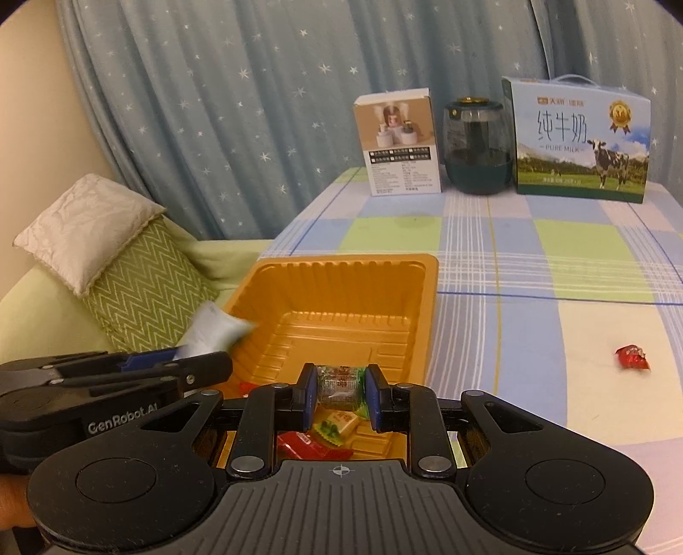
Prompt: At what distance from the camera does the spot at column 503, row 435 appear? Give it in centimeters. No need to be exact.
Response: 6

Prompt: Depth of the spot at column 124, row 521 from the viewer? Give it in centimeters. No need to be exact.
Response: 3

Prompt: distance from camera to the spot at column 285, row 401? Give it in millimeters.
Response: 94

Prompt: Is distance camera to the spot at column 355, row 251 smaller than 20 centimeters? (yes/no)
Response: no

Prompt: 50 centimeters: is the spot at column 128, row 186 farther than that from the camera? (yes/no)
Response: yes

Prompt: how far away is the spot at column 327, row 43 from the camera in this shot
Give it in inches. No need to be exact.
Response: 23

